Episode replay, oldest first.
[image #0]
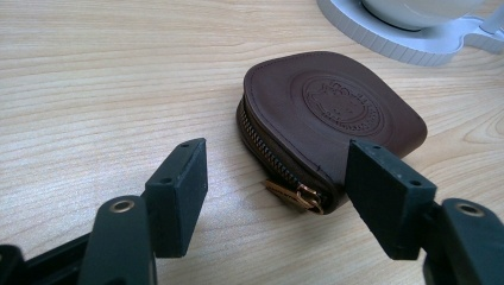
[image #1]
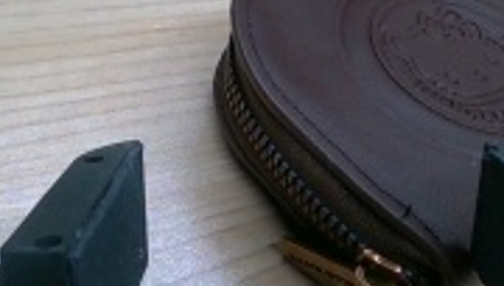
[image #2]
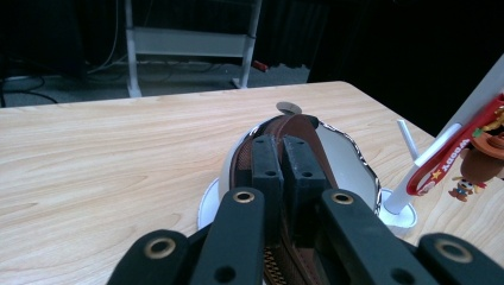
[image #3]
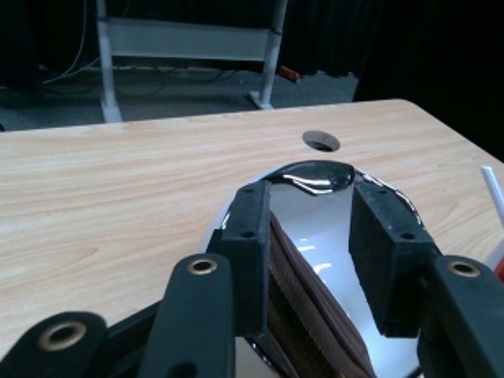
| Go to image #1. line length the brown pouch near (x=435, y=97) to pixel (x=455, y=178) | 22 mm |
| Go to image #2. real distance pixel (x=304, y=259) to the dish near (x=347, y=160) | 166 mm |
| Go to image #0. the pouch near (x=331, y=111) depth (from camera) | 138 mm |
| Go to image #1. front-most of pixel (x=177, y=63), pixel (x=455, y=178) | Pixel (x=455, y=178) |
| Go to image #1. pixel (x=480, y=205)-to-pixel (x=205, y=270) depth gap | 29 mm |
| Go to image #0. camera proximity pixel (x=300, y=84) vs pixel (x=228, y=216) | Pixel (x=228, y=216) |
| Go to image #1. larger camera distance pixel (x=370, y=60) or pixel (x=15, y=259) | Pixel (x=370, y=60) |
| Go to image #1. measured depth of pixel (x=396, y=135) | 123 mm |
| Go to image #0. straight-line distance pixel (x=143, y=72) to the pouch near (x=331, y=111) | 118 mm |
